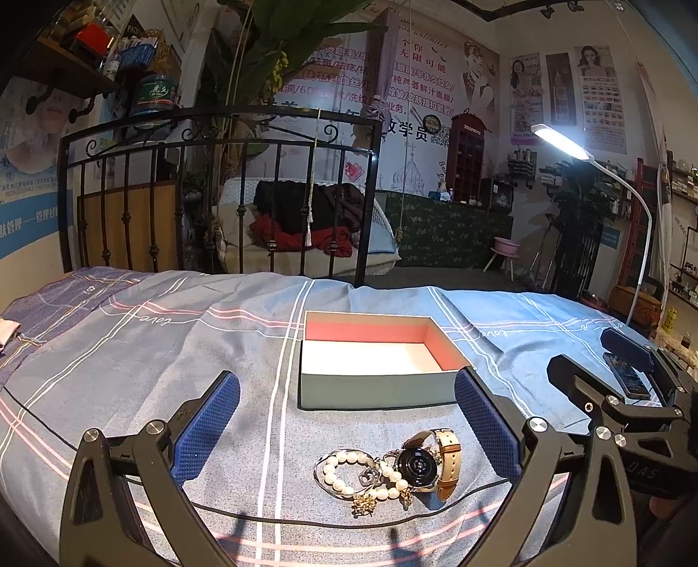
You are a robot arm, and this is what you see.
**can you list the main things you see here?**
there's an open box, a beaded bracelet, a bangle, a watch, a phone, a lit lamp, a sofa with clothes on it and some wall posters.

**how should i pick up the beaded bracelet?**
grip it gently by the beads and lift slowly so it doesn't snag on the pieces next to it.

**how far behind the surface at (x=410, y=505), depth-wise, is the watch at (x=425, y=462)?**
3.8cm.

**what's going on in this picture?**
some jewelry and a watch are lying on a blue checked bed cover, right in front of an empty open box. gripper jaws reach in from both sides at the bottom. behind the bed there's a black metal frame, a sofa with clothes piled on it, and posters on the walls.

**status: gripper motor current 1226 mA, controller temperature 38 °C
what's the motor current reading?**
1226 mA

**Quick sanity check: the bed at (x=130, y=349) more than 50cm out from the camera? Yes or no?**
No.

